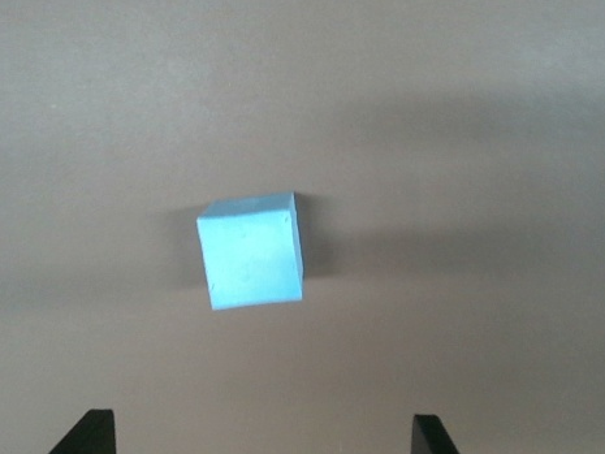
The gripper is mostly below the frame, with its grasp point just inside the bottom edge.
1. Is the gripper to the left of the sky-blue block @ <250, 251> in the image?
nope
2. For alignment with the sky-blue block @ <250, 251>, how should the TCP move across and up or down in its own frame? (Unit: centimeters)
1.8 cm left, 4.9 cm up
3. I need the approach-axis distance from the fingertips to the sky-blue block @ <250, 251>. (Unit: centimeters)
15.6 cm
